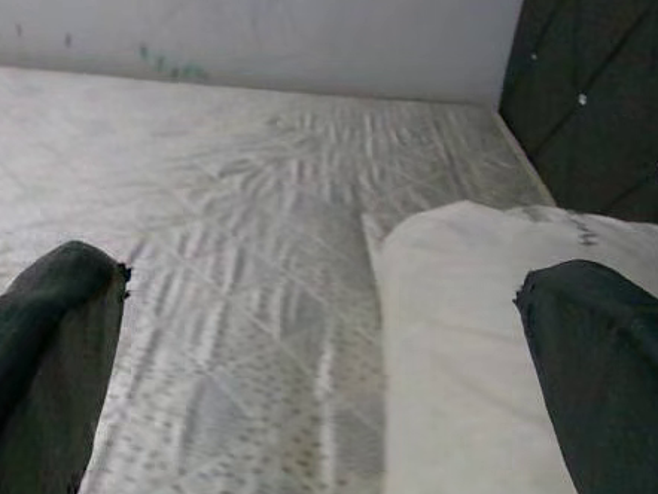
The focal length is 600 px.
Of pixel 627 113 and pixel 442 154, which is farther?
pixel 442 154

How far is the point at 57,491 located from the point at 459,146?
1158 mm

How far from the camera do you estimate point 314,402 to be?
615 millimetres

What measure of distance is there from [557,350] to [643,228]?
0.653 m

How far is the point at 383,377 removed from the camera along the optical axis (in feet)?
2.153

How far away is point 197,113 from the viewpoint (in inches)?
47.87

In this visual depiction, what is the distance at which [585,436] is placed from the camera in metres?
0.088

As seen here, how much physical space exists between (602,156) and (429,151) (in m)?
0.335

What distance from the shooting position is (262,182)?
992mm

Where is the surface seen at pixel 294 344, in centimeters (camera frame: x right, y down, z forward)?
(-4.0, 11.0, 68.1)

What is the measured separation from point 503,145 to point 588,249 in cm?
62.7

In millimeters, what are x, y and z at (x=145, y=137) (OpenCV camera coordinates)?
(-340, -202, 1099)

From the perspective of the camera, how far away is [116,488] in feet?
1.633

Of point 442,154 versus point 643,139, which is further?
point 442,154

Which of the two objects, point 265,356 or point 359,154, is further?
point 359,154

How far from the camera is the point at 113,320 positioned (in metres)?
0.094

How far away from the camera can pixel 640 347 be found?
0.076m
